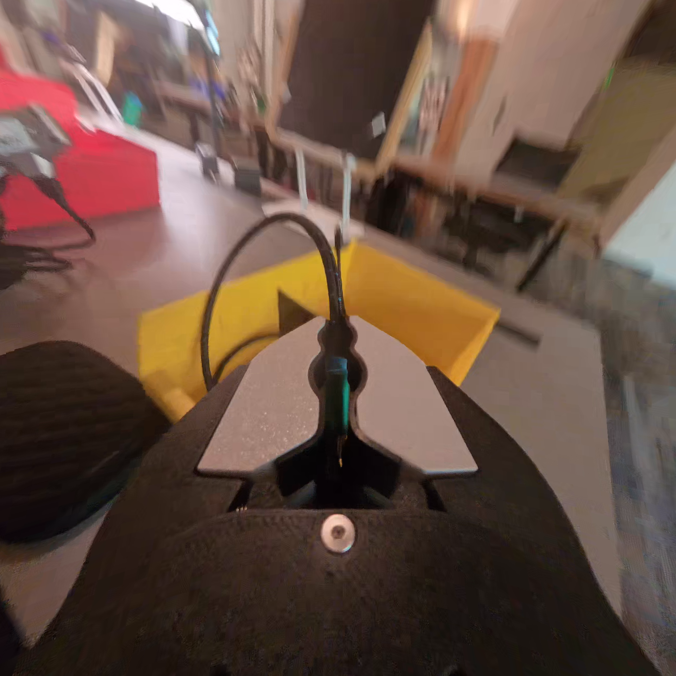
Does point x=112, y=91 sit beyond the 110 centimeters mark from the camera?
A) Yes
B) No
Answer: A
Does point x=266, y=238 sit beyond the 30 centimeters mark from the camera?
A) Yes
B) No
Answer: A
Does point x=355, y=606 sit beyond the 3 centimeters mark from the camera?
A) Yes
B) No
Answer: A
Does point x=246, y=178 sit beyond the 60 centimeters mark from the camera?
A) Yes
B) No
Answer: A
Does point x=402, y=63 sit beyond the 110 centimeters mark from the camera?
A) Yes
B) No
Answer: B
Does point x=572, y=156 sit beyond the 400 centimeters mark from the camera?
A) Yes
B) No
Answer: B
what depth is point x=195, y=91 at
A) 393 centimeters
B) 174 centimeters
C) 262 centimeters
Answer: C
